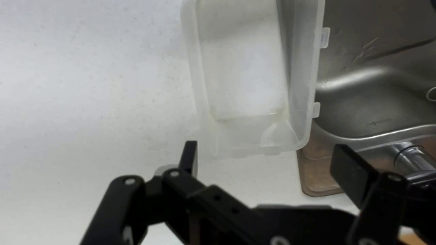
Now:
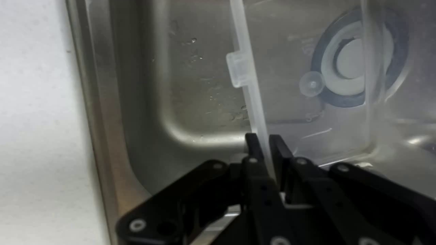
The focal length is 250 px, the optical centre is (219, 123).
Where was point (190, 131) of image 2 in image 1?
[318, 79]
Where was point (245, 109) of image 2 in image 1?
[365, 46]
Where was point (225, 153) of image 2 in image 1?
[351, 91]
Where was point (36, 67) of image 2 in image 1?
[260, 51]
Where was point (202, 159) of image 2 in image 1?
[333, 99]
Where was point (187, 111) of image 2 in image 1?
hidden
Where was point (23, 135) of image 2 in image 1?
[249, 100]
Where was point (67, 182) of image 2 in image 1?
[274, 127]
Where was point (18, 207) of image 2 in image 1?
[243, 150]
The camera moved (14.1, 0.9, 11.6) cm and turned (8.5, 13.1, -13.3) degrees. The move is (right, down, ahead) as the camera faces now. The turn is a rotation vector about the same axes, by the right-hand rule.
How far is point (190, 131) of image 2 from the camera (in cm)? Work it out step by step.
In image 1: (318, 79)
Lens distortion: small
Without the rotation = (318, 79) rotated by (-8.5, -13.1, 13.3) degrees = (259, 134)
Shift in x = 259 − 190 = 69 px
Pixels from centre = 259 − 219 = 40 px
Depth = (focal length × move right − pixels from centre × move ahead) ÷ shift = (250 × 14.1 − 40 × 11.6) ÷ 69 = (3525 − 464) ÷ 69 = 3061 ÷ 69 = 44.4 cm
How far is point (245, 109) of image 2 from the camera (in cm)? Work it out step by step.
In image 1: (365, 46)
Lens distortion: small
Without the rotation = (365, 46) rotated by (-8.5, -13.1, 13.3) degrees = (302, 115)
Shift in x = 302 − 245 = 57 px
Pixels from centre = 302 − 219 = 83 px
Depth = (focal length × move right − pixels from centre × move ahead) ÷ shift = (250 × 14.1 − 83 × 11.6) ÷ 57 = (3525 − 962.8) ÷ 57 = 2562.2 ÷ 57 = 45.0 cm
